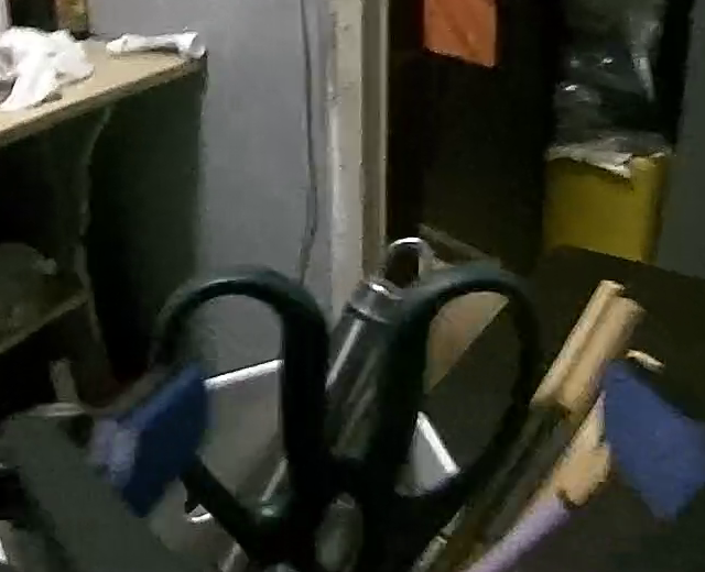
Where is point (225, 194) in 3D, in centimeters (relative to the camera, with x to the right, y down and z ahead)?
(-19.2, -13.6, 121.5)

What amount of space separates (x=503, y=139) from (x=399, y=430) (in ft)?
5.55

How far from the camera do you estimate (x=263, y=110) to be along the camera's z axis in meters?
1.11

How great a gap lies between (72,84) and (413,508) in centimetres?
95.6

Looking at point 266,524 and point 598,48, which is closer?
point 266,524

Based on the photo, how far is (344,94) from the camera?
103.0 cm

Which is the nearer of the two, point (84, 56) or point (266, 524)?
point (266, 524)

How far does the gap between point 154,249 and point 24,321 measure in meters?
0.26

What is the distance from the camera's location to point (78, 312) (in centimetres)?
132.5

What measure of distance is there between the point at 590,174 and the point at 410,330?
1.67m

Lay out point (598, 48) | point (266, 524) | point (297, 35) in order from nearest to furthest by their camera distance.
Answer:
point (266, 524)
point (297, 35)
point (598, 48)

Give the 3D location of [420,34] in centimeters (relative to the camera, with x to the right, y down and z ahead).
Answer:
(9.4, -35.2, 110.5)

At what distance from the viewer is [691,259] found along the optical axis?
4.147ft

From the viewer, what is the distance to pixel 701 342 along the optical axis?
53.4 centimetres

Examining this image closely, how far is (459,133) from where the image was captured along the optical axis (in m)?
1.87

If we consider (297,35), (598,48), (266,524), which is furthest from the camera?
(598,48)

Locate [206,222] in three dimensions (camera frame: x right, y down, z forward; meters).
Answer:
(-0.229, -0.096, 1.266)

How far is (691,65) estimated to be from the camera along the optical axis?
1.13m

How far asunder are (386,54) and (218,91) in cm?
25.3

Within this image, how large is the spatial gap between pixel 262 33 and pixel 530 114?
2.854 feet

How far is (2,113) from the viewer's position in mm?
933

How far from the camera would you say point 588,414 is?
194 millimetres
